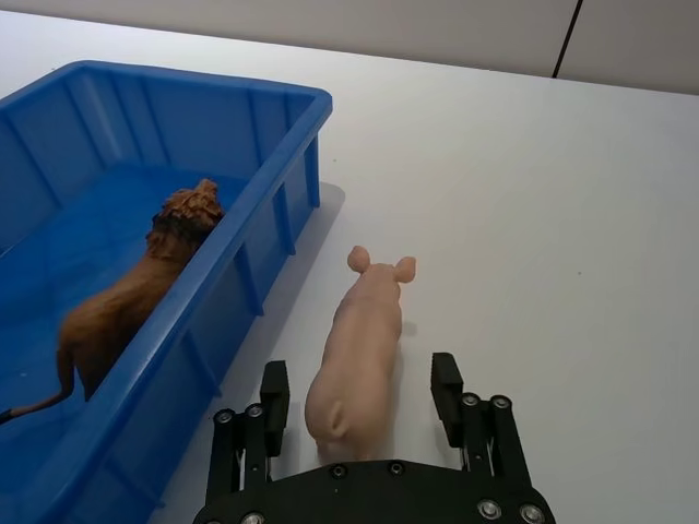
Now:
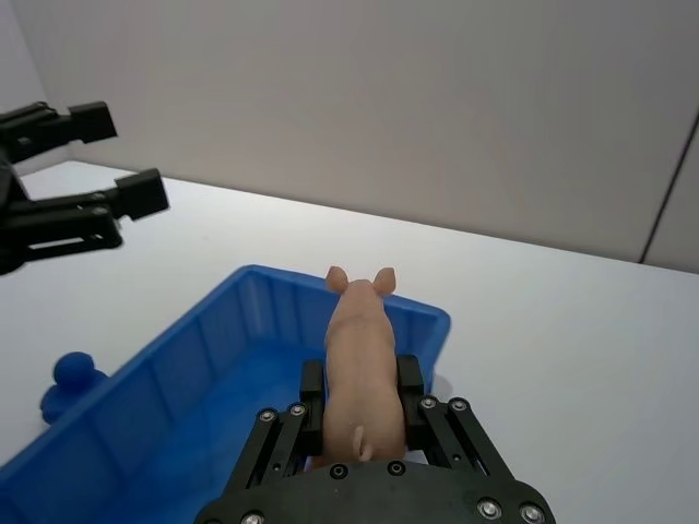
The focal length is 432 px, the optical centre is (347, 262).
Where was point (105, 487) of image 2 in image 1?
out of view
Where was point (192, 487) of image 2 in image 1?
[24, 313]
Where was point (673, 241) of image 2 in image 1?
[585, 50]
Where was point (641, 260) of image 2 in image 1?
[554, 74]
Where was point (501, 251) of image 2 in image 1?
[409, 72]
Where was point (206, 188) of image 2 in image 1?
[57, 22]
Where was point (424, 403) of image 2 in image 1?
on the gripper
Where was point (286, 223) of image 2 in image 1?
[160, 55]
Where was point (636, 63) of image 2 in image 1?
out of view
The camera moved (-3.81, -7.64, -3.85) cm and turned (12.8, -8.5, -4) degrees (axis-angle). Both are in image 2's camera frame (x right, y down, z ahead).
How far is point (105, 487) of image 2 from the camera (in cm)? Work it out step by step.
Same point in image 1: out of view, so can't triangulate
Estimated depth ≈ 25.8 cm
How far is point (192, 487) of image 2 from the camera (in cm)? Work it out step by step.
Same point in image 1: (24, 313)
Lens distortion: small
With the camera's turn undone = (24, 313) rotated by (-12.8, 8.5, 4) degrees = (97, 385)
Disparity in y = 385 − 487 = -102 px
Pixels from centre = 385 − 262 = 123 px
Depth = (focal length × move down − pixels from centre × move ahead) / disparity = (432 × (-7.64) − 123 × (-3.85)) / (-102) = (-3300.48 − (-473.55)) / (-102) = -2826.93 / (-102) = 27.7 cm
